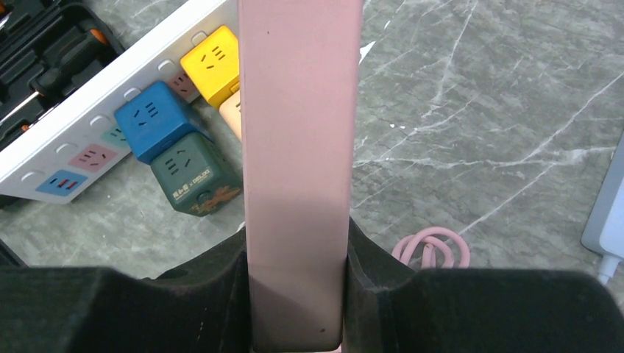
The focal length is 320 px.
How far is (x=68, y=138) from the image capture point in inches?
11.72

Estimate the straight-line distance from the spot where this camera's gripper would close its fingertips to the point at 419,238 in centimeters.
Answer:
19.7

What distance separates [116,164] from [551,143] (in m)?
0.47

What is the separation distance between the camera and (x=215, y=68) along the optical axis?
297 millimetres

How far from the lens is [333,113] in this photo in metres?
0.07

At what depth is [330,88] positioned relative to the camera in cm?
7.3

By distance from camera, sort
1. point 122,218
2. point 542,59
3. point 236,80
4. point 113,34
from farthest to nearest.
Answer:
point 113,34 → point 122,218 → point 542,59 → point 236,80

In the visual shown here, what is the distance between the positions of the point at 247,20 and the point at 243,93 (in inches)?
0.60

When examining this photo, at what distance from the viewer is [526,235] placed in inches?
11.75

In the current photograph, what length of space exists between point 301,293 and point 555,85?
0.36 metres

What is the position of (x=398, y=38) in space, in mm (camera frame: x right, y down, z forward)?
(88, -149, 348)

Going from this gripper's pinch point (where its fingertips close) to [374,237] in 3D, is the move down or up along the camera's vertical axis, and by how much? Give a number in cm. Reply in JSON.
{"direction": "down", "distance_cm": 4.3}

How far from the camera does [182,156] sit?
0.965ft

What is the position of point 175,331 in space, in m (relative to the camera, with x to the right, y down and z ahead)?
(-0.021, 0.023, 0.047)

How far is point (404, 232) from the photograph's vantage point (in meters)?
0.31

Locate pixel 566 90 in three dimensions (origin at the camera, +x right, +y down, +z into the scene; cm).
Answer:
(24.9, -8.4, 31.6)

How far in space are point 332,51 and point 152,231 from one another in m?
0.34

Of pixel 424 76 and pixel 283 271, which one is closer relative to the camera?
pixel 283 271

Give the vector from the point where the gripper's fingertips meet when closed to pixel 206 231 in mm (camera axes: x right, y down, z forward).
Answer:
(-113, 41, 191)

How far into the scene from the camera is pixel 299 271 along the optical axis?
8.8cm

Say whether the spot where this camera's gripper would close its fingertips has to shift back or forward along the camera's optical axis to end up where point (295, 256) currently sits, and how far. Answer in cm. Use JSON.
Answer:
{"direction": "back", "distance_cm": 6.3}

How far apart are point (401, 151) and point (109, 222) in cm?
33.1

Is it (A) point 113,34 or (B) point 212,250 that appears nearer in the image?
(B) point 212,250

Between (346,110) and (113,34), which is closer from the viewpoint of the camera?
(346,110)

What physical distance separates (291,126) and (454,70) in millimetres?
315

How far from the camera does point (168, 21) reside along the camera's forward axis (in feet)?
0.97

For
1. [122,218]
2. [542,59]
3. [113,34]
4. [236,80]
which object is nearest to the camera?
[236,80]
